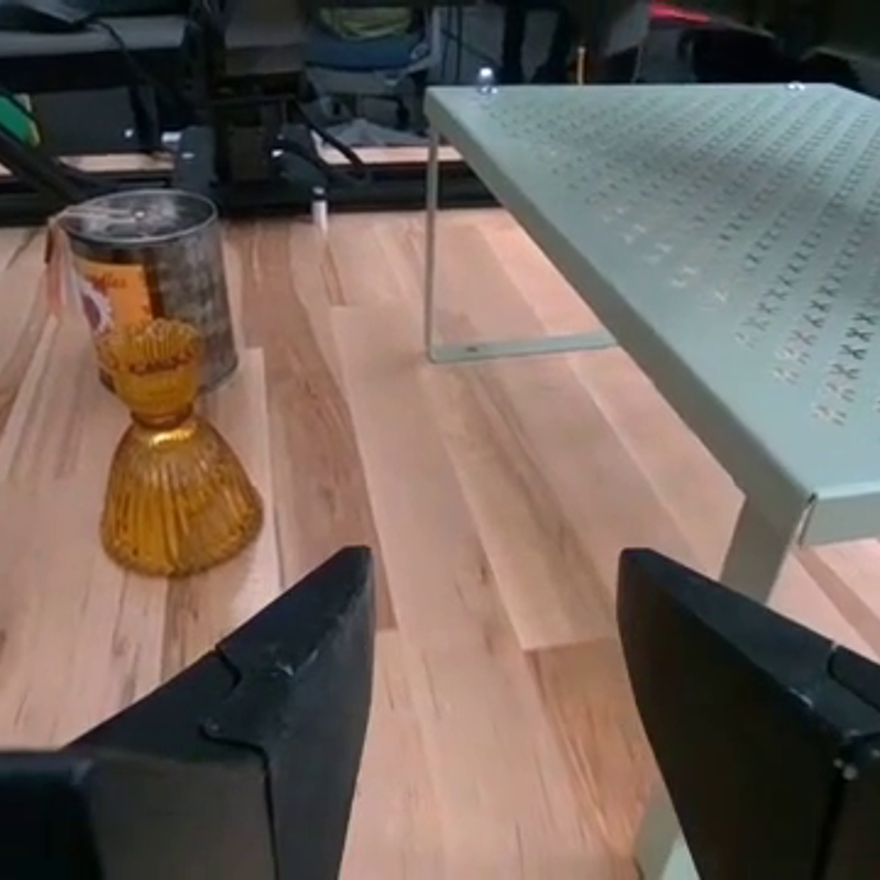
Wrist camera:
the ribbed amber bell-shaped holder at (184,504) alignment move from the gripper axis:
115 millimeters left, 80 millimeters down
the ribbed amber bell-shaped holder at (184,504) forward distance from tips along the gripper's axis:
198 millimeters
